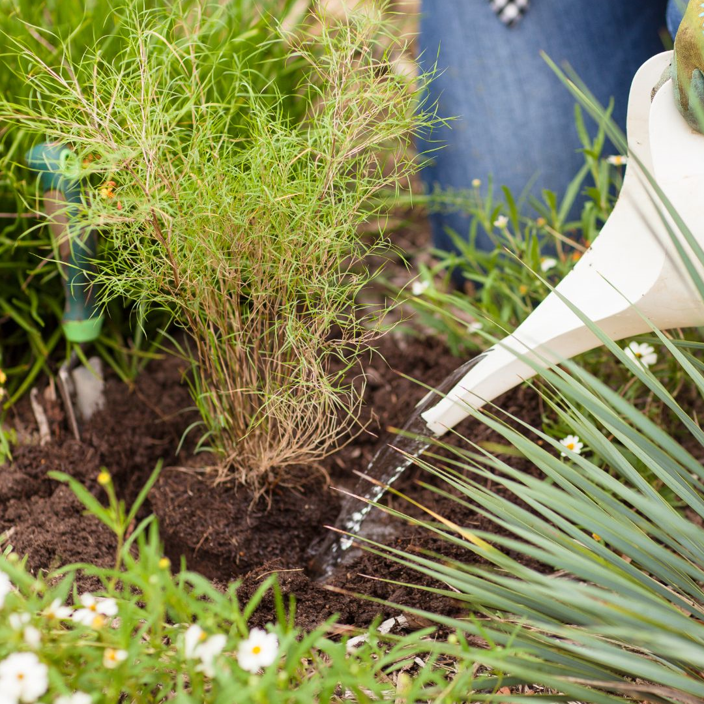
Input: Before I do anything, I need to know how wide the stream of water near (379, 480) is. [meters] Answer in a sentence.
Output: The true width of the stream of water near (379, 480) is 0.020 m.
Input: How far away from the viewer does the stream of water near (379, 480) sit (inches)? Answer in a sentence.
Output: Measured from the camera, the stream of water near (379, 480) is 32.8 in away.
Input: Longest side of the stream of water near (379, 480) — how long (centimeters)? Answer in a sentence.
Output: A ruler laid along the stream of water near (379, 480) would read about 19.9 cm.
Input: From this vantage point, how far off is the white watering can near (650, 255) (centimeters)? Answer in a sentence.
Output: The depth of the white watering can near (650, 255) is 72.9 cm.
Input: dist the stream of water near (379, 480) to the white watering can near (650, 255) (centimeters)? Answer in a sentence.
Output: A straight line from the stream of water near (379, 480) to the white watering can near (650, 255) would be 25.8 cm long.
